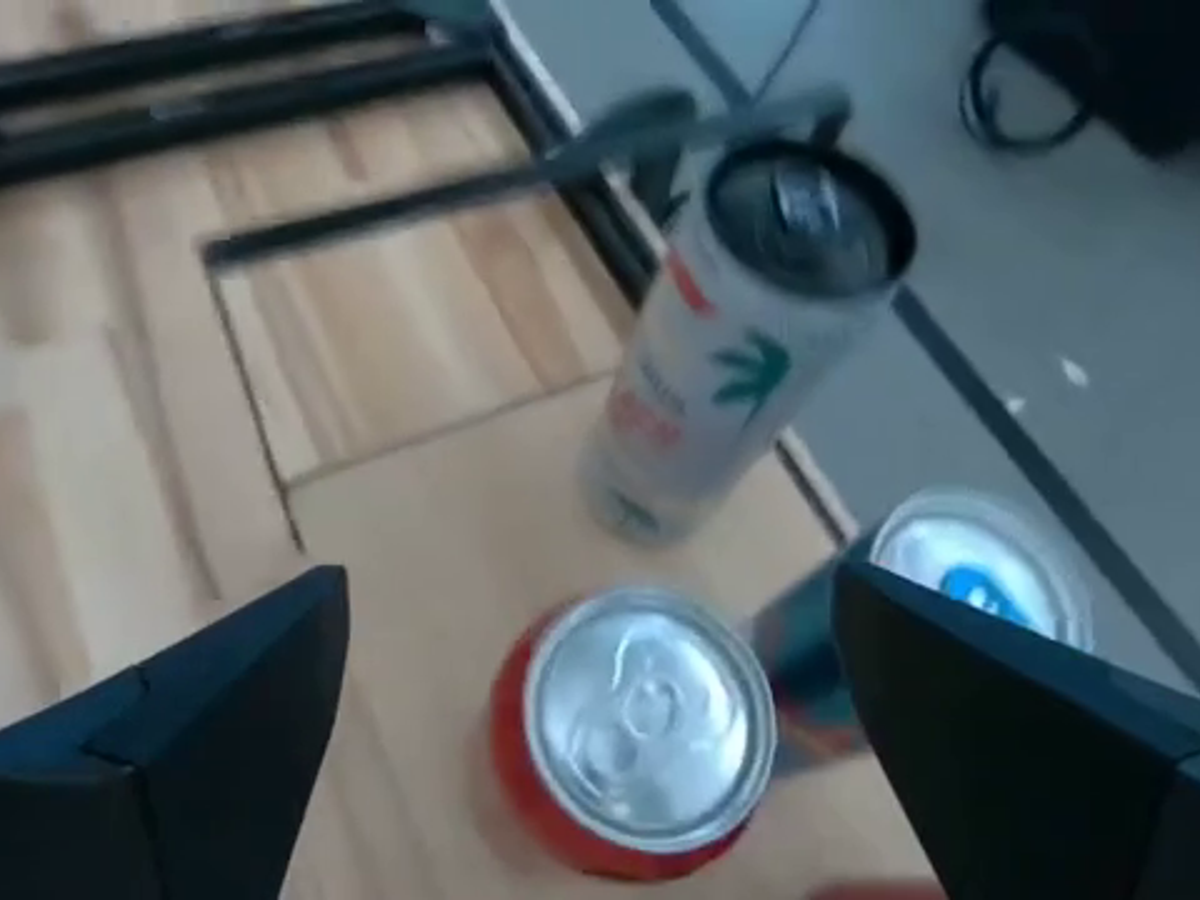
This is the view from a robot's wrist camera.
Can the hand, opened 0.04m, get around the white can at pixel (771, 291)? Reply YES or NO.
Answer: NO.
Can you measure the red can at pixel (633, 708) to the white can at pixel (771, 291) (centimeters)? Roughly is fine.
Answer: roughly 10cm
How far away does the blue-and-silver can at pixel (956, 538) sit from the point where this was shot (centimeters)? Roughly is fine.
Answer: Around 19cm.
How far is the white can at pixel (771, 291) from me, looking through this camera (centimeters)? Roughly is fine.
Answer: 19cm or so.
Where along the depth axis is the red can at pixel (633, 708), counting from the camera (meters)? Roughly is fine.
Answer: I'd say 0.17m.
